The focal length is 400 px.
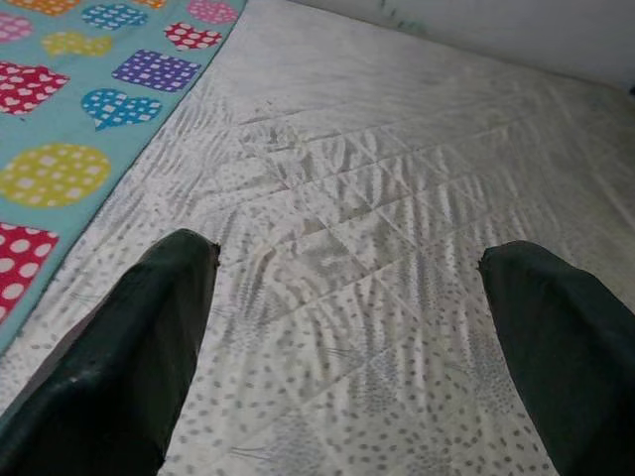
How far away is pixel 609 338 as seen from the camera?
0.062 m

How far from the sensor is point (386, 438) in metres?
0.404

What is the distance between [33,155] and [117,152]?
0.106 m

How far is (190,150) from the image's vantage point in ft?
2.114

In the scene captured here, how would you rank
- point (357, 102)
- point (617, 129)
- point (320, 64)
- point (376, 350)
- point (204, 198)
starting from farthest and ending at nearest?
point (617, 129) > point (320, 64) > point (357, 102) > point (204, 198) > point (376, 350)

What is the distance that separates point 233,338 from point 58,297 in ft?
0.633

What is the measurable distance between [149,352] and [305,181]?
1.941 ft

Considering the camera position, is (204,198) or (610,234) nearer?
(204,198)

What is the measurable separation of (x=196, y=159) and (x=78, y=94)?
0.818 feet

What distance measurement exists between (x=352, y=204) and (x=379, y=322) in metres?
0.206

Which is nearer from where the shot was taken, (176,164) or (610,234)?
(176,164)

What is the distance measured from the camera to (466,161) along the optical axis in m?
0.788

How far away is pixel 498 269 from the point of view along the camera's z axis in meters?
0.095

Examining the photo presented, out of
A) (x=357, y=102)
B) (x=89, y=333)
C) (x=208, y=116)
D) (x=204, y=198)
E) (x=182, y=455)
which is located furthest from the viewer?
(x=357, y=102)

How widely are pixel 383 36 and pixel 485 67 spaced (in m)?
0.300

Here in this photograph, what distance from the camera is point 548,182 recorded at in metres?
0.802

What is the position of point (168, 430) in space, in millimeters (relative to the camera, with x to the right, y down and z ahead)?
(-27, 35, 75)

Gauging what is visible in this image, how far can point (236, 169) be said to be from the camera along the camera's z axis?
2.080 feet

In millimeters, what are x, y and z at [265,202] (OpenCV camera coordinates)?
(-74, -50, 596)

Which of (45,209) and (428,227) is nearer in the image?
(45,209)

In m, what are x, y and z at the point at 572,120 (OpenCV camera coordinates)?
(0.644, -0.294, 1.019)

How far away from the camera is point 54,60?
2.410ft

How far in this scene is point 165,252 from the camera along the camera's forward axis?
0.079 m
